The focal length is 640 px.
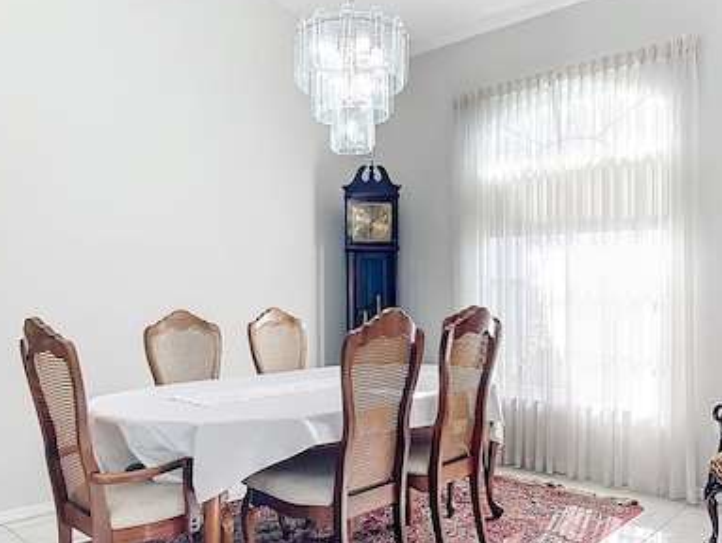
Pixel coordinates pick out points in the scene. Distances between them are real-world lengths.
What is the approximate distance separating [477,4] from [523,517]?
3.34 meters

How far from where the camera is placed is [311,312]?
4.98 metres

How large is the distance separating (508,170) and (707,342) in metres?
1.68

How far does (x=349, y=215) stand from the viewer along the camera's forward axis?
4.98 meters

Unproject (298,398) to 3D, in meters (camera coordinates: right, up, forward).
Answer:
(-0.26, -0.52, 2.59)

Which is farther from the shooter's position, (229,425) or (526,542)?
(526,542)

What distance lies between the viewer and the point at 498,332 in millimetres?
2874

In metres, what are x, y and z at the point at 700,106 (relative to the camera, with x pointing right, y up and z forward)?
(1.93, 0.93, 3.79)

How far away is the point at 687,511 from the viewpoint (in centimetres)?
355

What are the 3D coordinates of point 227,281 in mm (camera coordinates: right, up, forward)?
(-924, -76, 4379)

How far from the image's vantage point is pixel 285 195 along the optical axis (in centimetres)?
483

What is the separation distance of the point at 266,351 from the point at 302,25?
1767 mm

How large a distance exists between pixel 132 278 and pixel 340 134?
160 centimetres

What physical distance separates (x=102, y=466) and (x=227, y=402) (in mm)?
512

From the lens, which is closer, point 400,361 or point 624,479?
point 400,361

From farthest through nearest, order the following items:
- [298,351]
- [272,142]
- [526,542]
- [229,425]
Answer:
[272,142], [298,351], [526,542], [229,425]

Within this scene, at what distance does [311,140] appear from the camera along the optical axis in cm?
505

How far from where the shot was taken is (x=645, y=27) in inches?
159

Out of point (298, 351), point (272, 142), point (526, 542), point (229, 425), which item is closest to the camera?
point (229, 425)

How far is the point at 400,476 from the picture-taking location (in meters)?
2.43

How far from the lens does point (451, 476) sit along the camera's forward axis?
2731mm

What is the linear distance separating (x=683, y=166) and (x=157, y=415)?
3.21 meters

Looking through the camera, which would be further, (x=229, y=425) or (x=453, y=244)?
(x=453, y=244)
